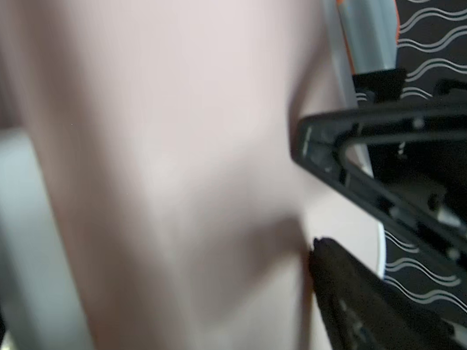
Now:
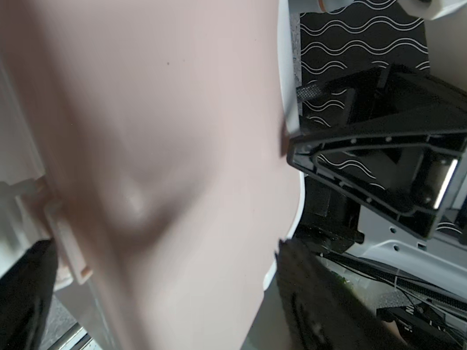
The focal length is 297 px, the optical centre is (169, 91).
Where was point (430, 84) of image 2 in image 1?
moved
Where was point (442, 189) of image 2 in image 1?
moved
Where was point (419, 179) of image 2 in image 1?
moved
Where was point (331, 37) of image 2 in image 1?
hidden
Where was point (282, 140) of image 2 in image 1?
moved
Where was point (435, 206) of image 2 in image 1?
moved
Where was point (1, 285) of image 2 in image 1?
on the gripper
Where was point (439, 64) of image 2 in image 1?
moved
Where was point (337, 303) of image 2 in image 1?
on the gripper
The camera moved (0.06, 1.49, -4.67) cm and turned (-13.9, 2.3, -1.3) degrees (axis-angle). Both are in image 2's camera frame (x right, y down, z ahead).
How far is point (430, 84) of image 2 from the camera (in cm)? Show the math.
Same point in image 1: it moved, so can't triangulate
Depth ≈ 18.5 cm
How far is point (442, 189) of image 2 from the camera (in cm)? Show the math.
Same point in image 1: it moved, so can't triangulate
Depth ≈ 16.1 cm
